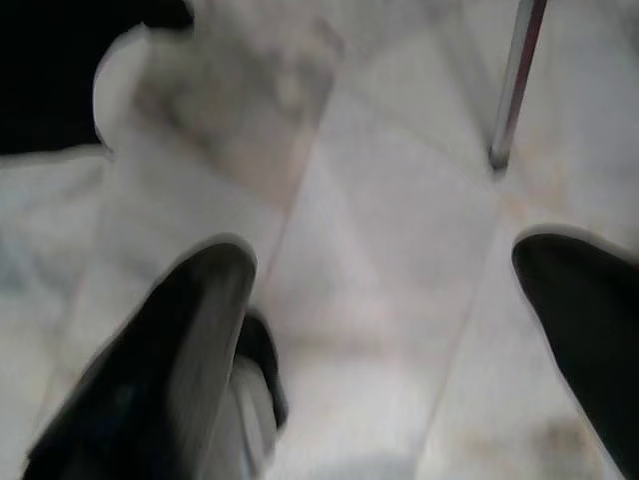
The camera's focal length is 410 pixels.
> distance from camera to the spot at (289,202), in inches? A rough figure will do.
It's 24 inches away.
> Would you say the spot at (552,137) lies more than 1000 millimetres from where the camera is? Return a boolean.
False
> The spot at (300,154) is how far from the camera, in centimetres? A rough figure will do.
It's roughly 61 centimetres from the lens.
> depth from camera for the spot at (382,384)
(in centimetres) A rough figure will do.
Looks like 62 centimetres.
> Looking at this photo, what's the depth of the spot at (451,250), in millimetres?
Roughly 610 millimetres.
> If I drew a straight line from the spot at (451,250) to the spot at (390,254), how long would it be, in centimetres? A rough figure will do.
Straight line: 9 centimetres.
